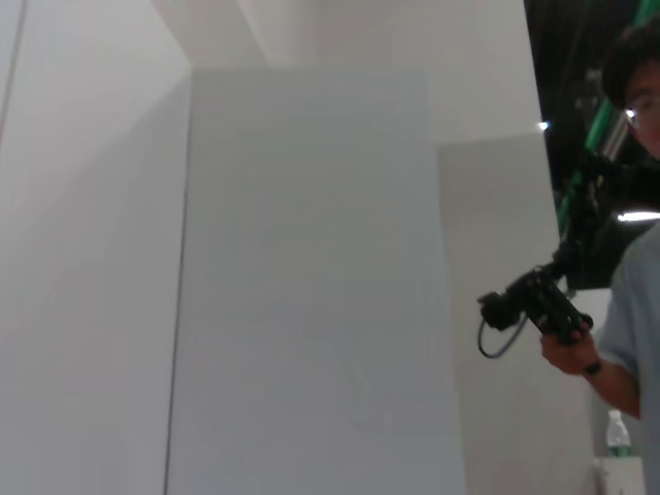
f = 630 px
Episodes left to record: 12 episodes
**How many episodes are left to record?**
12 episodes

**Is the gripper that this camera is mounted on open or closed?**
Can't tell; it isn't in view.

**I'd like the distance from the camera to point (182, 213).**
Its depth is about 0.912 meters.

**Say how much deeper the person at (629, 339) sits than point (361, 190).**
Around 0.182 meters, I think.

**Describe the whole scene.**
Plain, pale wall panels fill most of the view. At the right edge, a person wearing glasses is partly in view, holding a black device with a cable. Behind them is a dark area with bright lights and green beams, and a bottle stands lower down.

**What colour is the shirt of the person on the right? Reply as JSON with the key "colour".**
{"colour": "light blue"}

